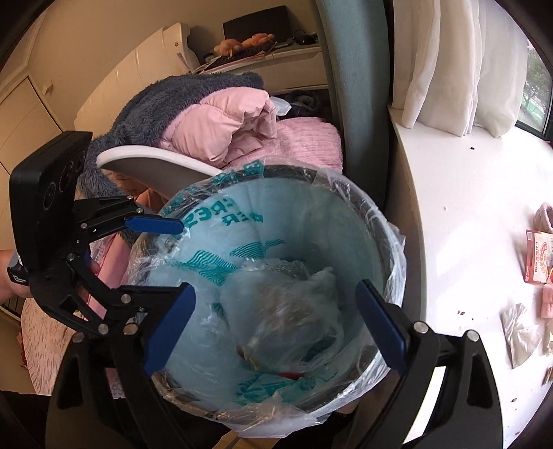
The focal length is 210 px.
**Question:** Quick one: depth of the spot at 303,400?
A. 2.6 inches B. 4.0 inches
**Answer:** B

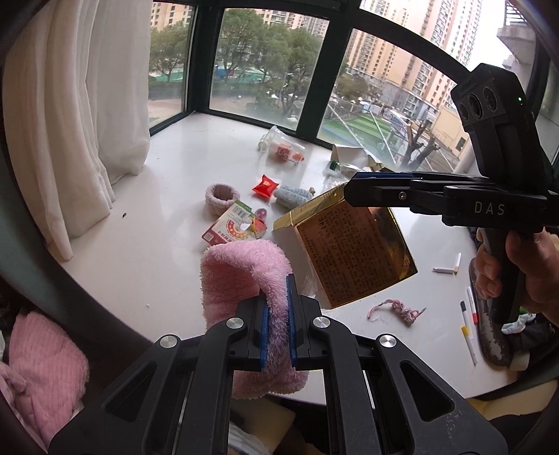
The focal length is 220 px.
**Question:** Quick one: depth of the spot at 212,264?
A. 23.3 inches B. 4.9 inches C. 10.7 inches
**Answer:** B

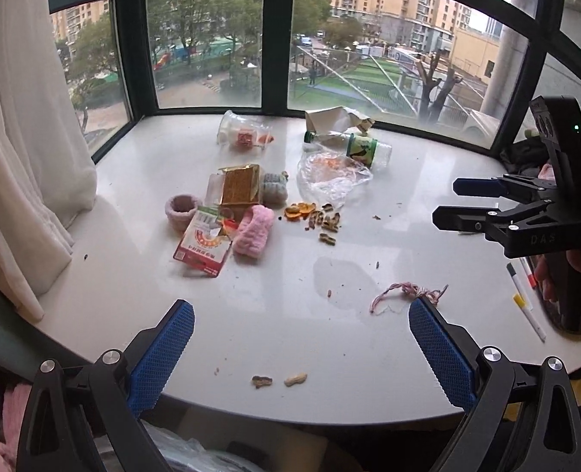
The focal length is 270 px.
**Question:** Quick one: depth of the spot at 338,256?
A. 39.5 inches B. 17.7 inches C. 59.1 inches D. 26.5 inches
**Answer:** B

